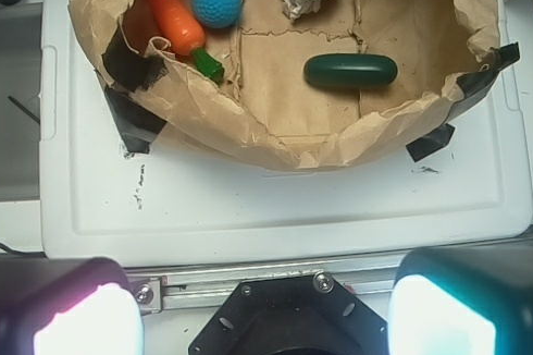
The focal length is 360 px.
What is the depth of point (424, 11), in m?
0.294
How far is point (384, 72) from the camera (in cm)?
26.4
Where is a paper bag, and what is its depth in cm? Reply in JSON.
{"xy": [417, 3], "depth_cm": 29.7}
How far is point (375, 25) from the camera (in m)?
0.300
